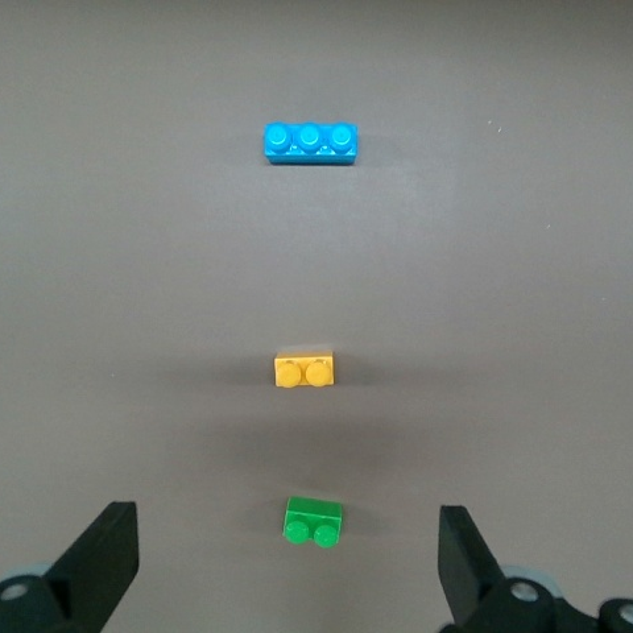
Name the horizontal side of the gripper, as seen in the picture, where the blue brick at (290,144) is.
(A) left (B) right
A
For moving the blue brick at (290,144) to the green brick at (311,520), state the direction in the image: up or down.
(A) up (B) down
B
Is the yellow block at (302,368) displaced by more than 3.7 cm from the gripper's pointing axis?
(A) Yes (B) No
B
